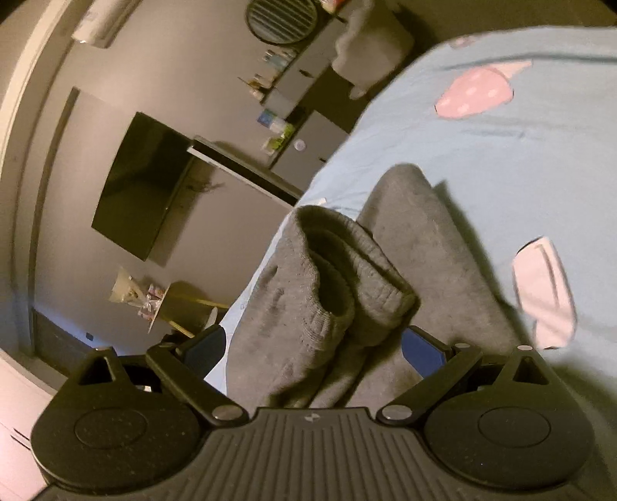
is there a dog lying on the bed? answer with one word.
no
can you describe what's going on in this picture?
a black gripper is reaching over a bed with light blue bedding that has pink shapes printed on it, and some bunched-up grey fabric lies right in front of it. the room looks tilted, with a tv on the wall, a small table with things on it and a desk area with a chair in the background.
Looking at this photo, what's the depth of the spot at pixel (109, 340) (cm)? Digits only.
239
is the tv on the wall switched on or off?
it looks switched off
